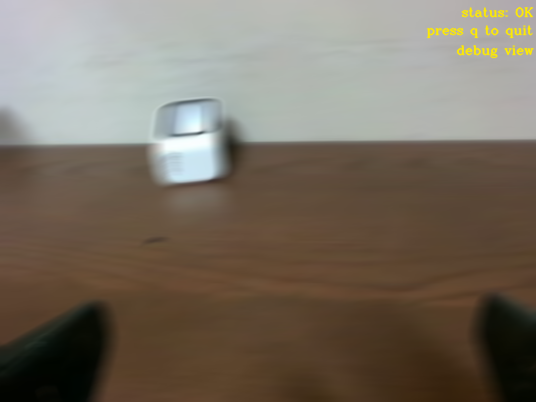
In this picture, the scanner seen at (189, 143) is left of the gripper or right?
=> Left
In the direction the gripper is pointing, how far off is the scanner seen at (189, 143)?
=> 40 cm
